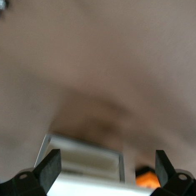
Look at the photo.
the drawer at (83, 160) sideways distance from gripper - Left 4.4 inches.
forward reach from the fingertips to the drawer at (83, 160) - 15.3 inches.
